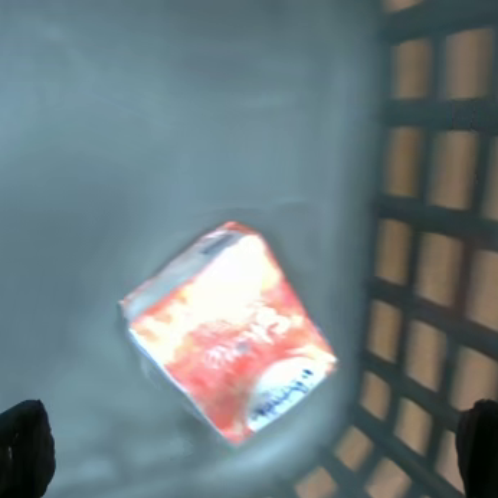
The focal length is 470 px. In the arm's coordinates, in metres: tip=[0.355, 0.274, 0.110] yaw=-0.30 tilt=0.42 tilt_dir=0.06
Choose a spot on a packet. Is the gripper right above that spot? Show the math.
Packet: at (222, 328)
Going straight down, the gripper lands at: (183, 304)
Offset right in the image ≈ 0.013 m
Offset up in the image ≈ -0.011 m
Image right, in the arm's axes = (cos(yaw), sin(yaw)) = (cos(-0.30), sin(-0.30)) = (0.955, -0.296)
Image up, in the arm's axes = (-sin(yaw), cos(yaw)) = (0.296, 0.955)
Move = offset right * image right + offset up * image up = 0.013 * (0.955, -0.296) + (-0.011) * (0.296, 0.955) = (0.009, -0.014) m
New position = tip + move = (0.355, 0.274) + (0.009, -0.014) = (0.364, 0.260) m
Distance to move = sqrt(0.009^2 + (-0.014)^2) = 0.017 m
Lined up (within 0.02 m)? 0.017 < 0.02, so yes
